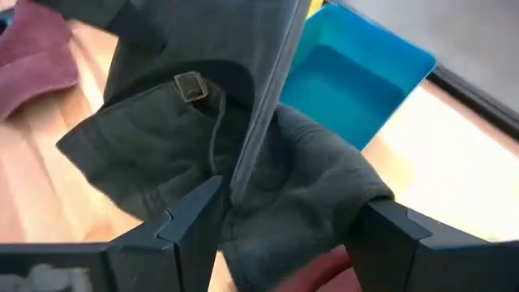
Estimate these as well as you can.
how much further does the gripper need to advance to be level with the buckle at 191,86
I need it in inches. Digits only.
Answer: 3.5
how far left or right do the fingers have to go to be in line with the blue bin at 359,68
I need it in inches. Digits only. Count right as positive.
Answer: 6.1
Range to the blue bin at 359,68 in inches? Digits only.
Answer: 17.1
